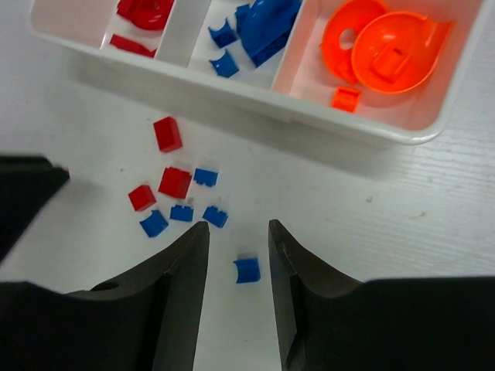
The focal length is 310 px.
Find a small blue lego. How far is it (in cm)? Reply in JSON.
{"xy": [213, 216], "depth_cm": 22.4}
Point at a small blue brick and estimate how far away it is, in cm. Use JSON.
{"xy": [179, 212], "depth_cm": 23.2}
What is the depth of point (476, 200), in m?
0.182
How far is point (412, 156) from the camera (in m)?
0.194
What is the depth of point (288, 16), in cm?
19.9
